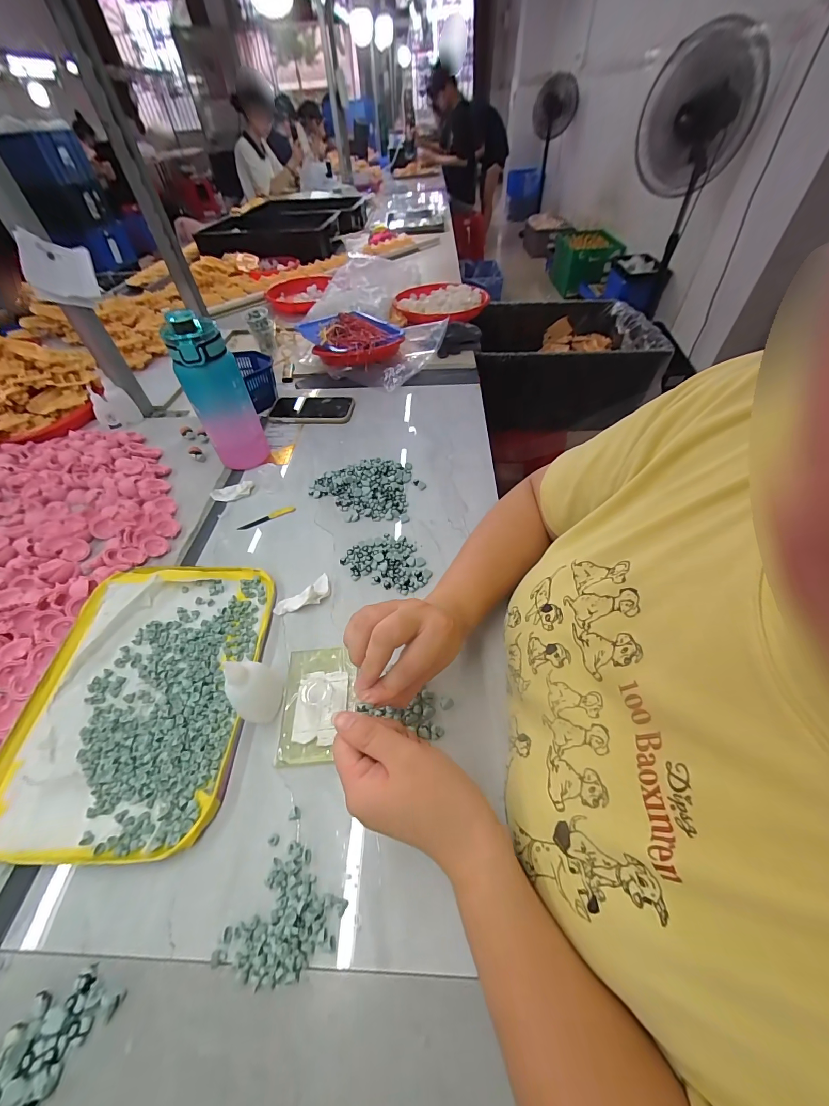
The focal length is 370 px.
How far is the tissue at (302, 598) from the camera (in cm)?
42.8
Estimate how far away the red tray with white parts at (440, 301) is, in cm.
98.8
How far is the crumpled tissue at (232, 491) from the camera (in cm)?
56.0
